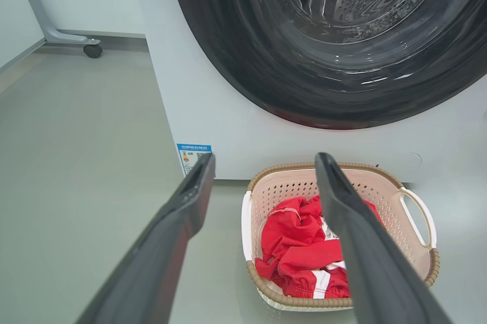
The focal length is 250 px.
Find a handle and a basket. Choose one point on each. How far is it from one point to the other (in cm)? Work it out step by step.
Handle: at (403, 191), depth ≈ 45.1 cm
Basket: at (282, 182), depth ≈ 49.4 cm
Difference across the image ≈ 22.2 cm
Depth difference = 49.4 - 45.1 = 4.3 cm
Straight-line distance = sqrt(difference across the image^2 + depth difference^2) = sqrt(22.2^2 + 4.3^2) = 22.6 cm
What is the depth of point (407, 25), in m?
0.378
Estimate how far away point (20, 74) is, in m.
0.890
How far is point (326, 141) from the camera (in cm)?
49.8
